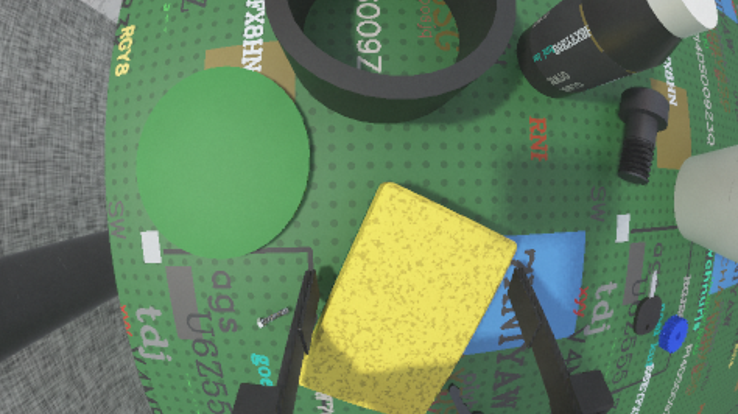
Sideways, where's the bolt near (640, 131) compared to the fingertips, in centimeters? I'd say 12.2 centimeters to the right.
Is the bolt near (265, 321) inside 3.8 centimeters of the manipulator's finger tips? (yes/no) No.
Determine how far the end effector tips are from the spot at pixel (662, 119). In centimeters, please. 15.9 centimeters in a straight line.
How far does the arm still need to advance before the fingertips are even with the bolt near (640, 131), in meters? The bolt near (640, 131): 0.034 meters.
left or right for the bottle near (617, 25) Right, I think.
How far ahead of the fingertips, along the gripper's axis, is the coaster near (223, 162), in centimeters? 2.4 centimeters from the fingertips.
